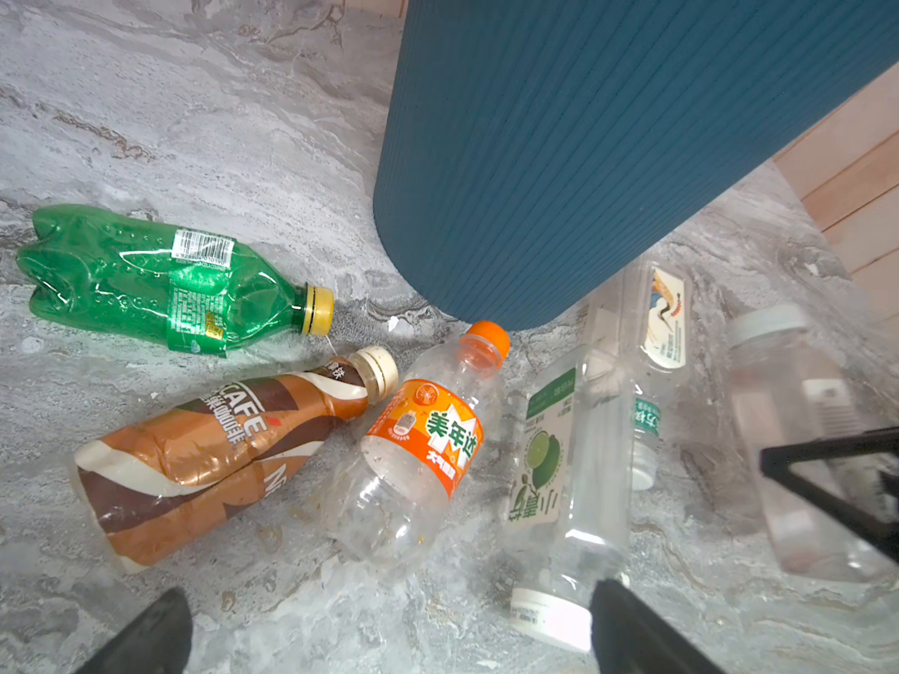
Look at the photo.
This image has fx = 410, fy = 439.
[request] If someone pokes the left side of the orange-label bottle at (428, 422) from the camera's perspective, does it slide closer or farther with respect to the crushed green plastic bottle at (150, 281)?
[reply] farther
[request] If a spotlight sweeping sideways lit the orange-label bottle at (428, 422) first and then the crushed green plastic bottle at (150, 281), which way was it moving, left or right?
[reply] left
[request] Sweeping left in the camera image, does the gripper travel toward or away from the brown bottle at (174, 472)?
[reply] toward
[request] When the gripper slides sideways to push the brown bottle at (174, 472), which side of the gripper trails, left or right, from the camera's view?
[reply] right
